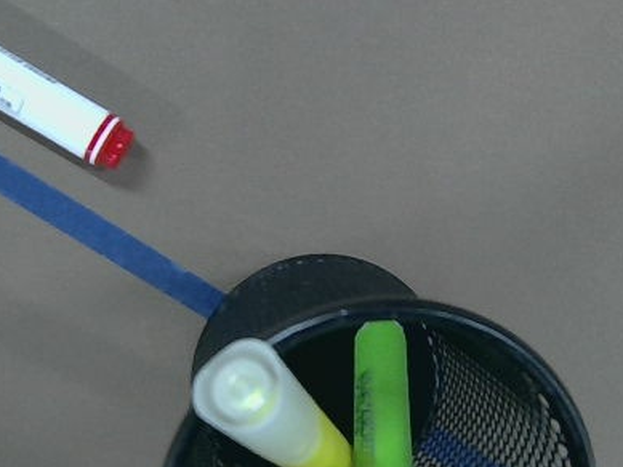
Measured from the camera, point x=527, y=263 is 241 millimetres away.
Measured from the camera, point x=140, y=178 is 224 millimetres away.
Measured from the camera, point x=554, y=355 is 245 millimetres away.
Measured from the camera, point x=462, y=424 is 225 millimetres away.
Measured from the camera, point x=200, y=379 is 122 millimetres away.
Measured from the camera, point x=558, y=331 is 245 millimetres away.
